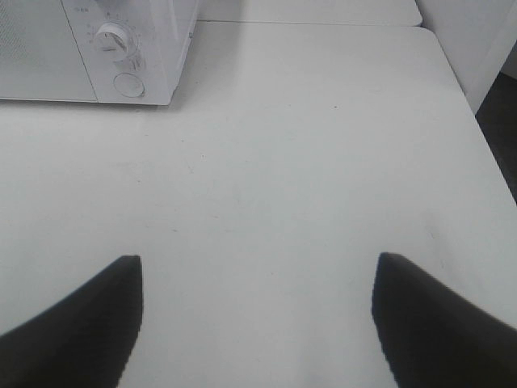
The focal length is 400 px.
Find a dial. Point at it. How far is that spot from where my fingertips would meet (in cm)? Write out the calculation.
Where the fingertips would meet: pixel (259, 283), depth ≈ 12.0 cm
Dial: pixel (114, 40), depth ≈ 43.4 cm
Forward = object depth - fingertip depth = 43.4 - 12.0 = 31.4 cm
Right of the fingertips ≈ -15.4 cm
Down from the fingertips ≈ -17.9 cm
Total distance = sqrt(forward^2 + right^2 + down^2) = sqrt(31.4^2 + (-15.4)^2 + (-17.9)^2) = 39.3 cm
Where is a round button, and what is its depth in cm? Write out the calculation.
Position in the image: (128, 85)
Edges: (114, 85), (143, 85)
Size in the image = 143 - 114 = 29 px
Real size ≈ 3.6 cm
Depth = focal length * real size / size in the image = 400 * 3.6 / 29 = 49.7 cm
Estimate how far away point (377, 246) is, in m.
0.41
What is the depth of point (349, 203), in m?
0.44
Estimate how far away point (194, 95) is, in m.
0.56
